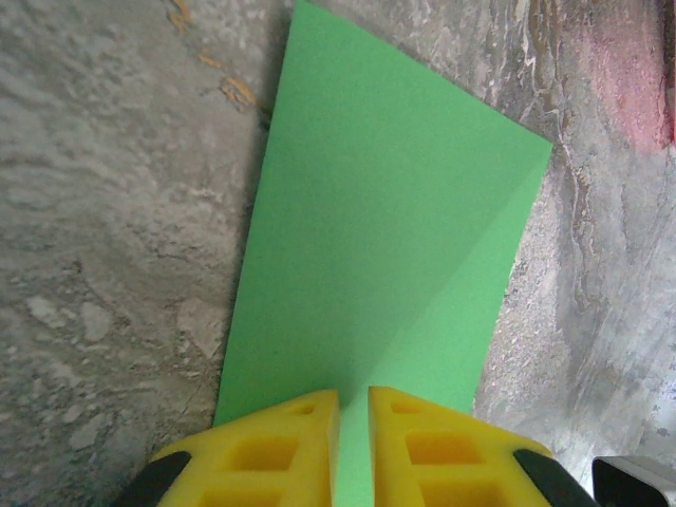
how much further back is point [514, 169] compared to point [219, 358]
4.6 centimetres.
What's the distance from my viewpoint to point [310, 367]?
8.4 centimetres.
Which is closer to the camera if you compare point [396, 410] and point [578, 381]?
Point [396, 410].
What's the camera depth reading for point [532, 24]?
10.3 centimetres.
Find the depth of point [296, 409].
7.9 centimetres.
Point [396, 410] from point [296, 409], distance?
1.9 centimetres.
